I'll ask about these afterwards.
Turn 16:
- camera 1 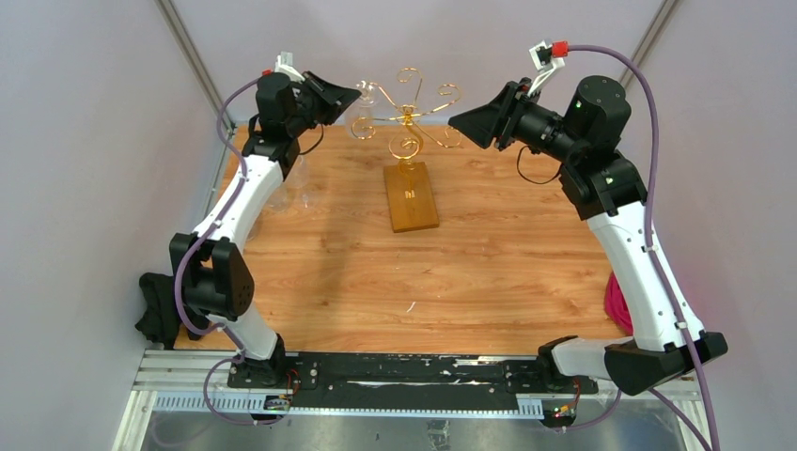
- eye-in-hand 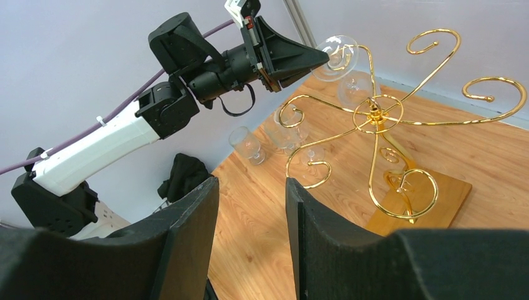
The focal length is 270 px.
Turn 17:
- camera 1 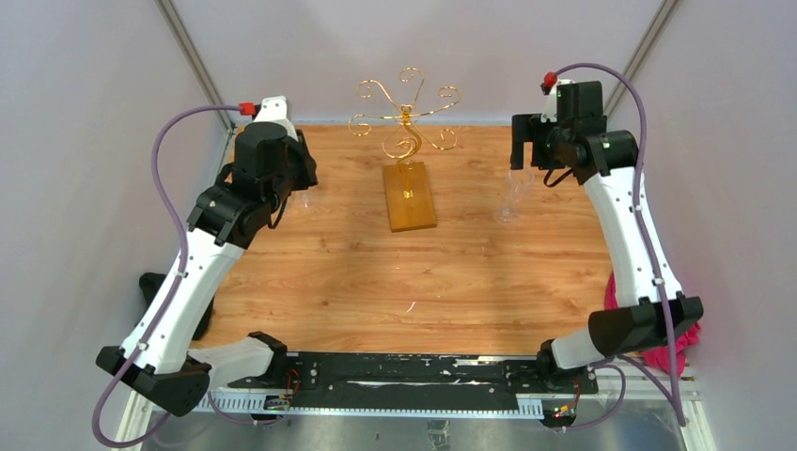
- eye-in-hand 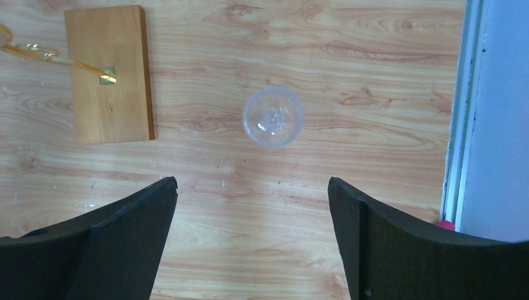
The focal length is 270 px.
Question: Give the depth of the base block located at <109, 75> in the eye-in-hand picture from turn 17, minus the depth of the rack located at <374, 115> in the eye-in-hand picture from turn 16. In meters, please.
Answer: 0.108 meters

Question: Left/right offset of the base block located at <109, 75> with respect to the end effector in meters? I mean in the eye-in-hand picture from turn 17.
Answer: 0.233 meters left

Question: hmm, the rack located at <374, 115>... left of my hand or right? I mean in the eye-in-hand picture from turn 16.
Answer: right

